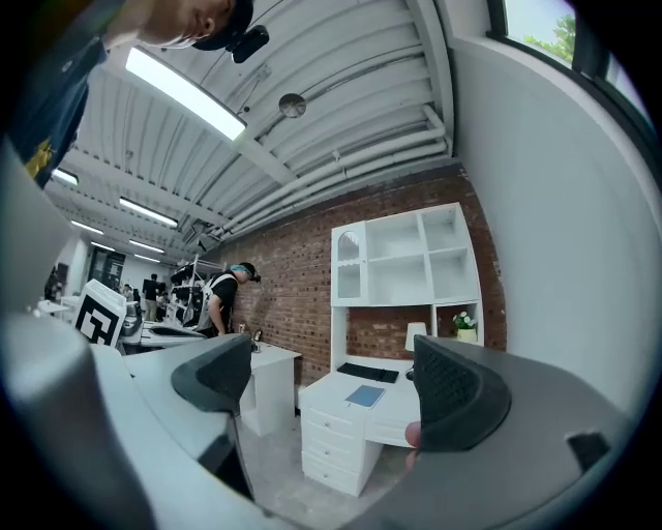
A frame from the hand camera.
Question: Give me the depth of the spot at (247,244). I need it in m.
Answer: 2.66

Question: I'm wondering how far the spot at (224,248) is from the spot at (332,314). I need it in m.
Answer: 3.25

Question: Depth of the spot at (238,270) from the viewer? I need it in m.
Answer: 1.55

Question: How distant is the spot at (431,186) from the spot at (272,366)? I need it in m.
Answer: 2.25

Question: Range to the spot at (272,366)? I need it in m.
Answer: 1.21

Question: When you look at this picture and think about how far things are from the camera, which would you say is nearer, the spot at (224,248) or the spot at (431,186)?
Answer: spot at (431,186)

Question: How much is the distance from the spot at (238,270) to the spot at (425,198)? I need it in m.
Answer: 2.04

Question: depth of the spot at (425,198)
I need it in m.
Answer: 1.29

